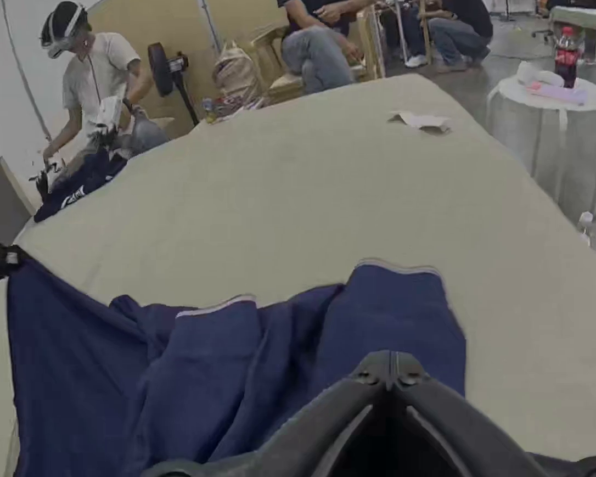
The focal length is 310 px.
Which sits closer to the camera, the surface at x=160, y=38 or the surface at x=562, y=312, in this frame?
surface at x=562, y=312
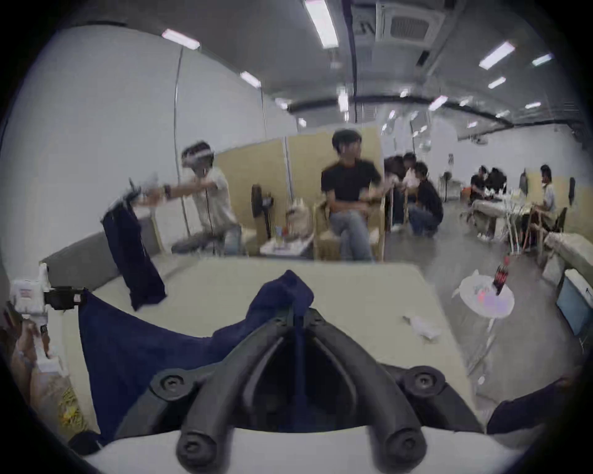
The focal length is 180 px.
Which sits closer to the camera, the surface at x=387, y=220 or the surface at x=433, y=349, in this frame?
surface at x=433, y=349
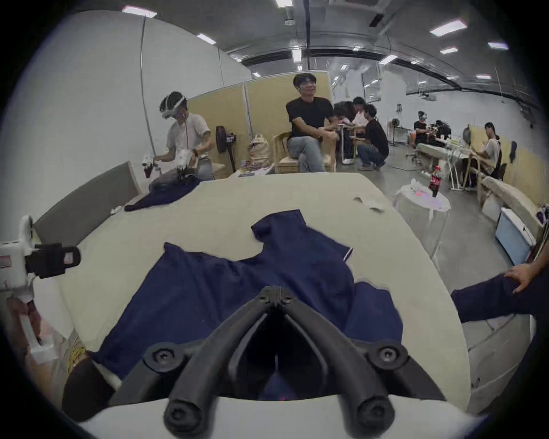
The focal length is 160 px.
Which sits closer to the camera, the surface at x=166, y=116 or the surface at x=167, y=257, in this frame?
surface at x=167, y=257
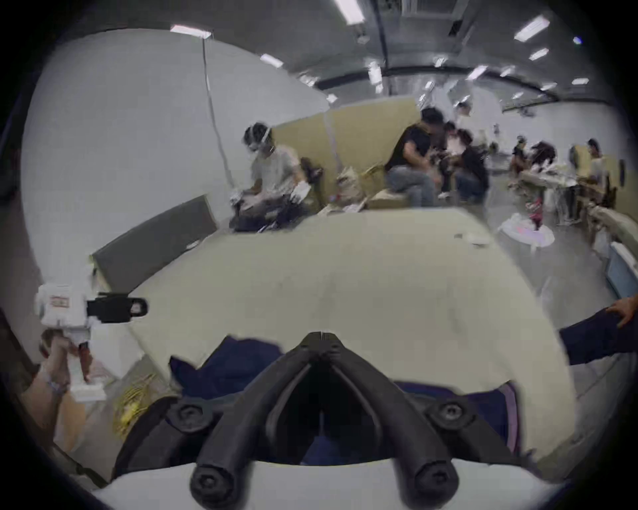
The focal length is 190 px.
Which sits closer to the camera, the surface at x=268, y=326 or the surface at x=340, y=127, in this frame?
surface at x=268, y=326
